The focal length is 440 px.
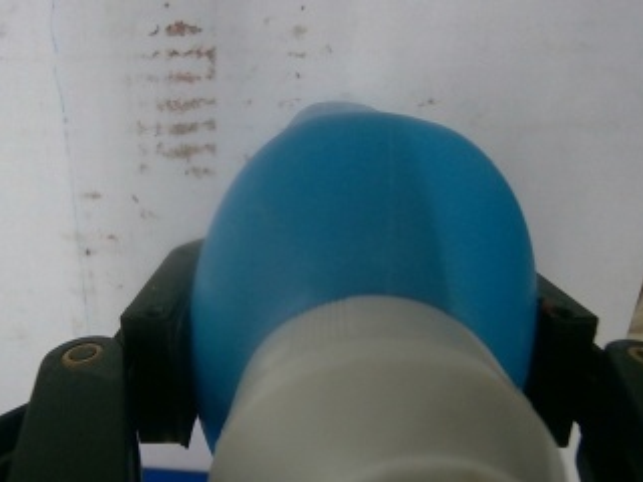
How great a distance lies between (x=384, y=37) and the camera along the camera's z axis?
0.20 m

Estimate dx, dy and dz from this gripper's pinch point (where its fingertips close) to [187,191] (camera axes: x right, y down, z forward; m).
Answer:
(-0.072, -0.033, 0.110)

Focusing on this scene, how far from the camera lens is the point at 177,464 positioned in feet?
0.89

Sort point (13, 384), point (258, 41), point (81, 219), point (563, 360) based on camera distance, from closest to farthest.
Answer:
1. point (563, 360)
2. point (258, 41)
3. point (81, 219)
4. point (13, 384)

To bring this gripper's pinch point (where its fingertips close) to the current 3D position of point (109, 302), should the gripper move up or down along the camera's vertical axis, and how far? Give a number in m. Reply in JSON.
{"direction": "down", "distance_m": 0.027}

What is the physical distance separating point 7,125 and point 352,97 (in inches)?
6.90

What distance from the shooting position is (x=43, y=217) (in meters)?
0.23

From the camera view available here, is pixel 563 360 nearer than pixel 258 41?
Yes

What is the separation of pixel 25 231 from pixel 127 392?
212 millimetres

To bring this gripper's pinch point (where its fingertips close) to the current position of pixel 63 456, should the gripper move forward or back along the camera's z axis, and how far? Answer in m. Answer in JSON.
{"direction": "back", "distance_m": 0.064}

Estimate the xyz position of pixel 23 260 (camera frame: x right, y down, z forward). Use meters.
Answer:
(-0.166, 0.011, 0.230)

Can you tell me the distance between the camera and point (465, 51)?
208 mm

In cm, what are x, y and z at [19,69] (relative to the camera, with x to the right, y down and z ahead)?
(-14.9, -8.5, 20.4)

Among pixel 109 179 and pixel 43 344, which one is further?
pixel 43 344

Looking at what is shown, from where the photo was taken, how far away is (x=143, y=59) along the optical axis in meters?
0.20

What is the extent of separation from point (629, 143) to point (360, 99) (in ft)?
0.43

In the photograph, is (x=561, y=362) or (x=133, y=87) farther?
(x=133, y=87)

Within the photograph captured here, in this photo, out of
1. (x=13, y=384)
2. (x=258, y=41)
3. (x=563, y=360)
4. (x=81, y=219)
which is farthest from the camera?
(x=13, y=384)

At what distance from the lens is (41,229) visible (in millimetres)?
226

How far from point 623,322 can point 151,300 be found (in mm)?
258

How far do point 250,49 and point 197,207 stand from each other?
83mm

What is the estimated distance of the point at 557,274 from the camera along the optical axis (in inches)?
9.35

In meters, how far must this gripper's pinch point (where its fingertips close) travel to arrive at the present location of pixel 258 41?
0.14

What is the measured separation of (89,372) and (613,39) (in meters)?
0.25

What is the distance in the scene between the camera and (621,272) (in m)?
0.24

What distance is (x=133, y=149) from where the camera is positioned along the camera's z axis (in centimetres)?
21.7

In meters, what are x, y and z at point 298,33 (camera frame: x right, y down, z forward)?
(-0.011, -0.098, 0.204)
